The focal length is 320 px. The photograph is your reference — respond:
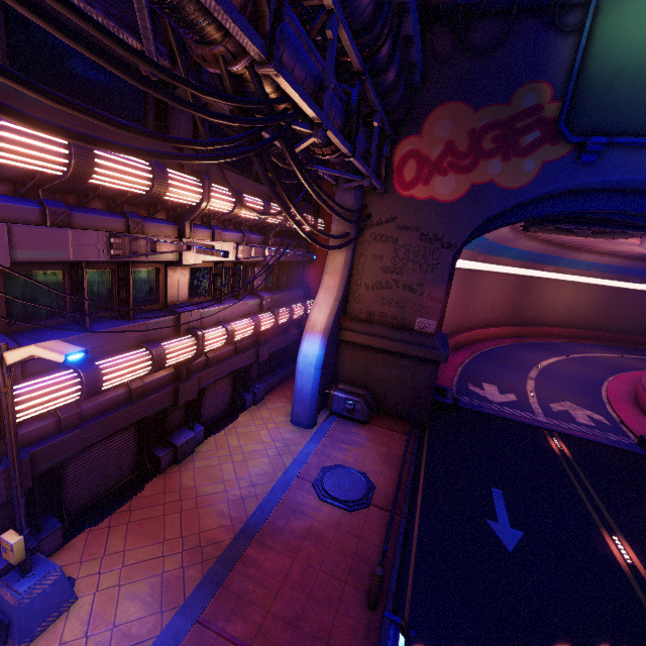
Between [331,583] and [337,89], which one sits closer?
[331,583]

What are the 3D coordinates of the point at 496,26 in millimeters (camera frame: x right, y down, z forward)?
(6812, -11658, 12711)

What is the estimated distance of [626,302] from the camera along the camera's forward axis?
44.9 metres

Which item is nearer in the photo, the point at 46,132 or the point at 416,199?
the point at 46,132

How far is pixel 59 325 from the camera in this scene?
24.3 feet

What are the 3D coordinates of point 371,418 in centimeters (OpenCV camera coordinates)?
(244, 476, 1612)

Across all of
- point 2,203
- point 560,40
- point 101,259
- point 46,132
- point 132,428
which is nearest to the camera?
point 46,132

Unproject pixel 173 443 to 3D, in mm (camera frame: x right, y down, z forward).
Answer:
(-5174, 4163, 11148)

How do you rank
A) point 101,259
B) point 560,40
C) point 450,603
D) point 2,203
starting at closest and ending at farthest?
point 2,203 < point 101,259 < point 450,603 < point 560,40

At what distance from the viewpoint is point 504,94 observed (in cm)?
1300

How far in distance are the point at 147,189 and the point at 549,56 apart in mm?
15296

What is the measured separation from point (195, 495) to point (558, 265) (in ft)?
154

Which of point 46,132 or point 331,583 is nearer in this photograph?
point 46,132

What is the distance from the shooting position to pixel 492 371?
86.2 feet

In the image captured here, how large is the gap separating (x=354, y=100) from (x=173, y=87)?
497cm

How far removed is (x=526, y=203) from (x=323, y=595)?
17489 millimetres

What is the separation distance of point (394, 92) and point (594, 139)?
743 cm

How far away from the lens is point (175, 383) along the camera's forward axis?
10.7 m

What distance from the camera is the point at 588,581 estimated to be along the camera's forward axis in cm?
912

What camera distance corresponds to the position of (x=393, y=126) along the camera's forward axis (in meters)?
13.9

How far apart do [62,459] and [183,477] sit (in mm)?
3985

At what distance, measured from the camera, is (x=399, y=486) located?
32.3ft

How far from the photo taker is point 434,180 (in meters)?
14.4
